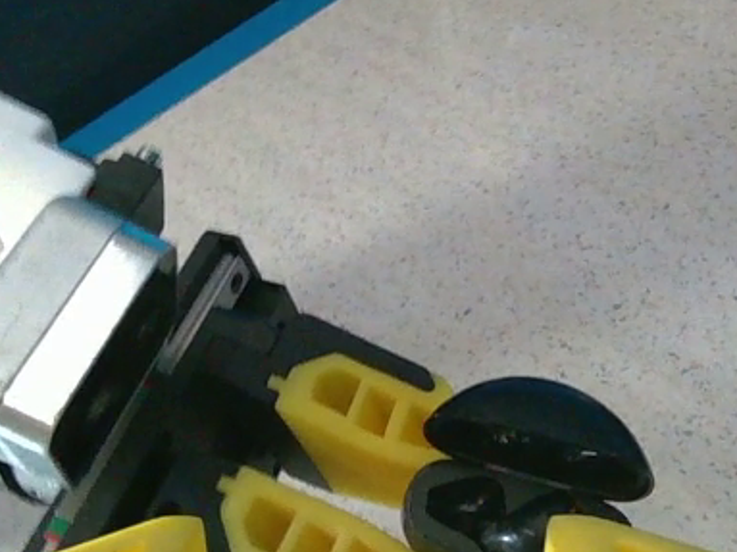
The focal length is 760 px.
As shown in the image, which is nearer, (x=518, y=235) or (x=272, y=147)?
(x=518, y=235)

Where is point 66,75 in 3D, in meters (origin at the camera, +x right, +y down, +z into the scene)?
(-0.290, -0.192, 0.717)

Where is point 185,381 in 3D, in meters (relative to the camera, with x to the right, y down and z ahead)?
(-0.041, 0.024, 0.168)

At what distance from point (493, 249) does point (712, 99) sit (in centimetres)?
19.6

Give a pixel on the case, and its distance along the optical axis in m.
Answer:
(485, 512), 0.151 m

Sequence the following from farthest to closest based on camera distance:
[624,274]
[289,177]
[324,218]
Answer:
[289,177]
[324,218]
[624,274]

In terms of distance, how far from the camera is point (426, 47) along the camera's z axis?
0.662 m

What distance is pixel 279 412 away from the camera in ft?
0.549

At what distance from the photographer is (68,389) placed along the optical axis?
0.126 m

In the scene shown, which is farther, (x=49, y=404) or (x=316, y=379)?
(x=316, y=379)

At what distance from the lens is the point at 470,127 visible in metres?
0.571

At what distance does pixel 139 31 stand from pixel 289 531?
687mm

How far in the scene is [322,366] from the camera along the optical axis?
17.5cm

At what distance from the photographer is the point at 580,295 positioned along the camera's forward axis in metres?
0.441

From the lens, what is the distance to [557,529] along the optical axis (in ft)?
0.284

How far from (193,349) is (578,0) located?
58.4 cm

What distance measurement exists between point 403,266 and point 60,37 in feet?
1.406

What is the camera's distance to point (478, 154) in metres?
0.548
